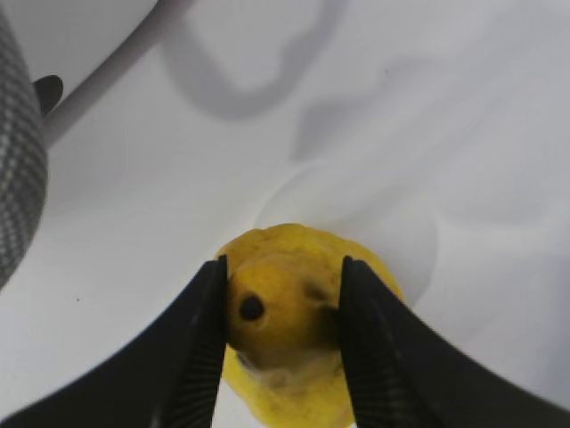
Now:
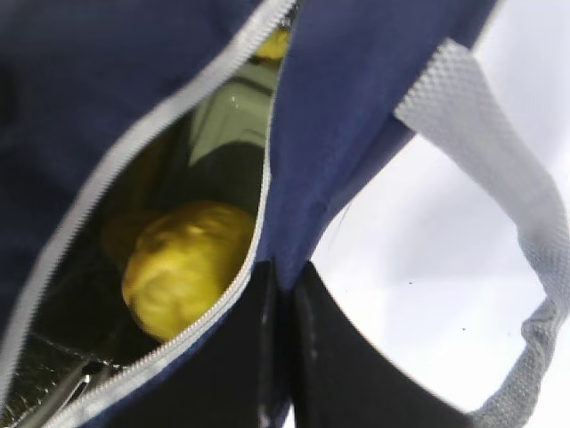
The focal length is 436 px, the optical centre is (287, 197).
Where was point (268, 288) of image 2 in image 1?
on the gripper
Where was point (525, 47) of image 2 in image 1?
out of view
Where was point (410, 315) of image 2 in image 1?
out of view
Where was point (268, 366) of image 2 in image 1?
on the gripper
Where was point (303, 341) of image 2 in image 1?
on the gripper
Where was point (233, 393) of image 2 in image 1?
on the gripper
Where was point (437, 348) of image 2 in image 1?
out of view
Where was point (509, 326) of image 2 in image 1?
out of view
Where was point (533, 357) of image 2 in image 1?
out of view
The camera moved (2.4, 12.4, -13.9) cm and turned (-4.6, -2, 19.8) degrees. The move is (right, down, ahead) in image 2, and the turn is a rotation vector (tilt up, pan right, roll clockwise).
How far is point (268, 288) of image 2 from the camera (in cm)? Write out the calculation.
Match in image 1: it moves with the camera, so can't triangulate
Depth: about 9.9 cm
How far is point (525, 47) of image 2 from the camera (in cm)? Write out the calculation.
Match in image 1: out of view, so can't triangulate
Depth: about 32.3 cm
